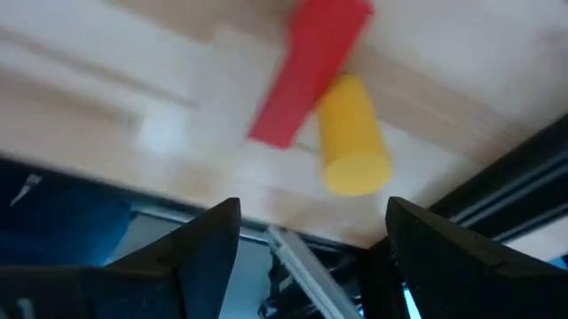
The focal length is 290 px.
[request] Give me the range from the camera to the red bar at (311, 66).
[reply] 14 centimeters
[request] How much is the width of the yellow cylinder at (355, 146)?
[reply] 3 centimeters
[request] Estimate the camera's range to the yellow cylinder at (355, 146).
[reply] 13 centimeters
